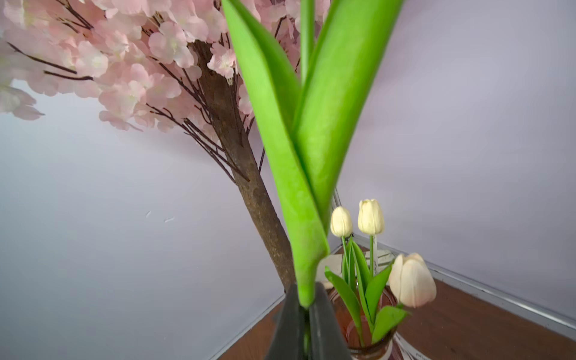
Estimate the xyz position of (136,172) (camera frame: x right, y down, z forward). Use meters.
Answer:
(-0.359, -0.017, 0.460)

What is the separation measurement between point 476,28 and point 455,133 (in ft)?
0.487

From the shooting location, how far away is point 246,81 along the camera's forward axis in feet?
0.201

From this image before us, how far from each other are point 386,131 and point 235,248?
49.5cm

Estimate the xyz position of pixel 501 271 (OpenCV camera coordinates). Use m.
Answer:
(0.415, 0.170, 0.402)

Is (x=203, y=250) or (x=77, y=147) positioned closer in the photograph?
(x=77, y=147)

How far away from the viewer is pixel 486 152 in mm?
339

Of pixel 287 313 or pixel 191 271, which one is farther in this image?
pixel 191 271

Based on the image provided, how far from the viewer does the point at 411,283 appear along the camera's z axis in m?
0.188

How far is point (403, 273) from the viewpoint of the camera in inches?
7.58

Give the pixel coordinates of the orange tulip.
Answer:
(317, 155)

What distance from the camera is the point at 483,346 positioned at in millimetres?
349

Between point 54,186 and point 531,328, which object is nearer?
point 531,328

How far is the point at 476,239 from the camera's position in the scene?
1.361ft

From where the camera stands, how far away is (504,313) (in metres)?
0.378

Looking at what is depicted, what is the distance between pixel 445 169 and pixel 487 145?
0.260 ft

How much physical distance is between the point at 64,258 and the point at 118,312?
0.521 feet

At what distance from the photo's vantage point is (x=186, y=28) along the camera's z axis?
177 mm
